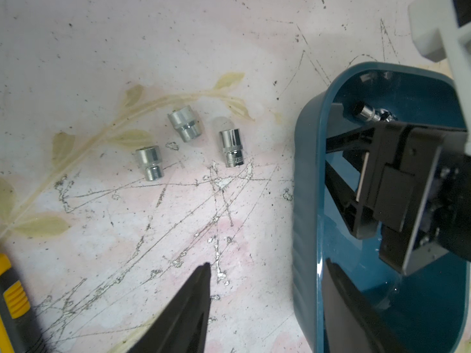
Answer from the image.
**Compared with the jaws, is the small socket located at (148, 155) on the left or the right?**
left

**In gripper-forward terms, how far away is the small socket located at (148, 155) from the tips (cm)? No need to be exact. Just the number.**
8

